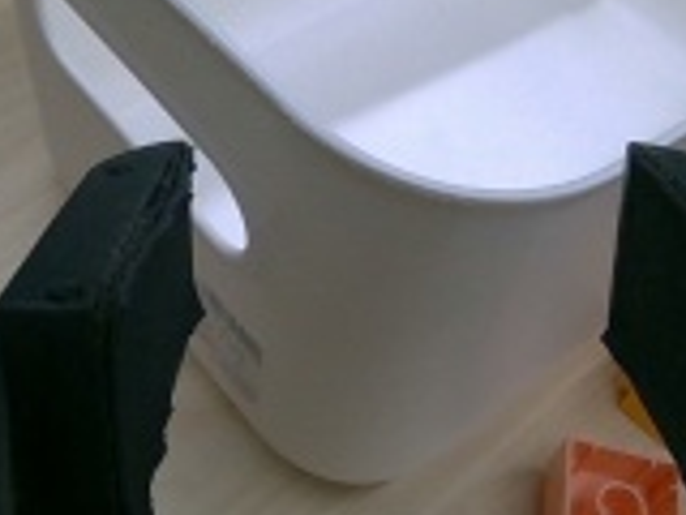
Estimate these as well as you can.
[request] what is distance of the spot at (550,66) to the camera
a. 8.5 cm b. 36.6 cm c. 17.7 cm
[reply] b
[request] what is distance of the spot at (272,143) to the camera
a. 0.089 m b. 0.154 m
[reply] b
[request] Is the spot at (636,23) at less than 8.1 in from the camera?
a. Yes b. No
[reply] b
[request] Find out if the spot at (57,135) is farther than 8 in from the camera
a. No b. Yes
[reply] b
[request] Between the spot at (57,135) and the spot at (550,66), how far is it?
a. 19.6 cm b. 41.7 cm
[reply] a
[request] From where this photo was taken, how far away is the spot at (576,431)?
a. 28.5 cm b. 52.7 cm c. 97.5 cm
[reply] a
